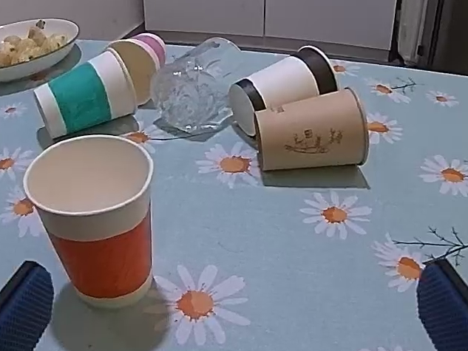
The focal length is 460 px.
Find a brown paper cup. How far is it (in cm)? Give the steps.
Position in the image: (312, 132)
Opposite edges: (257, 134), (367, 125)
Span in pixels = sqrt((367 - 257)^2 + (134 - 125)^2) = 110 px
Actual span ≈ 9.0 cm
Depth = focal length * actual span / span in pixels = 460 * 9.0 / 110 = 37.6 cm
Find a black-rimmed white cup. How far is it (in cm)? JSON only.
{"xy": [284, 86], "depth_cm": 42.1}
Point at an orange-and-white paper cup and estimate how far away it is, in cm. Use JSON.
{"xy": [99, 221], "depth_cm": 21.7}
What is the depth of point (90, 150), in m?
0.269
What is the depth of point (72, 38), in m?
0.585
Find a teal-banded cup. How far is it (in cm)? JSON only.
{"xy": [86, 97], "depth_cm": 42.0}
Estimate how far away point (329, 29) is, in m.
1.685
